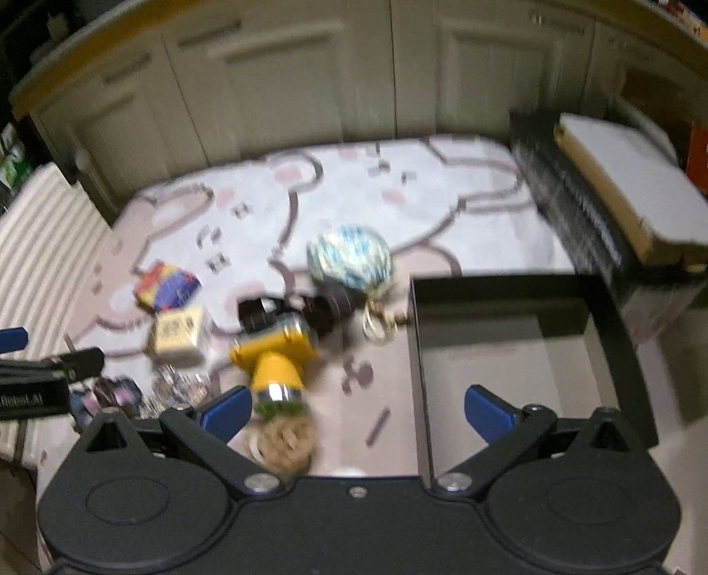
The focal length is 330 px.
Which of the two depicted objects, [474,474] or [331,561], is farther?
[474,474]

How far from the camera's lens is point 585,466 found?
57 mm

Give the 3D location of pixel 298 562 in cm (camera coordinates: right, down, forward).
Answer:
(-1.0, 4.0, 4.0)

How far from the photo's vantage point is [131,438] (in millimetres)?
68

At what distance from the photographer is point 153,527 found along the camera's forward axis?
40 millimetres

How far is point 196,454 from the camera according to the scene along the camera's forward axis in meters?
0.069

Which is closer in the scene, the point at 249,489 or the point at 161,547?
the point at 161,547

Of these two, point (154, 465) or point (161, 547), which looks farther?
point (154, 465)

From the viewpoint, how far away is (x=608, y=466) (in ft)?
0.181

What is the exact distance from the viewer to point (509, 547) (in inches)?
1.63

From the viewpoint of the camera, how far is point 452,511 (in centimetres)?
5.2

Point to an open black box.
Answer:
[513,283]

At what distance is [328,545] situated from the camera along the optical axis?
45mm

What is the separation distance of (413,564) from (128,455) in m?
0.069

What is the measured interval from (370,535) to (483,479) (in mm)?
29

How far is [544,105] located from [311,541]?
2.296 feet

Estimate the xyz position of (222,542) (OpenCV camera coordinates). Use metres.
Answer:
(-0.024, 0.040, 0.042)

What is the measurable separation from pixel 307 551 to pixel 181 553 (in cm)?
2.1
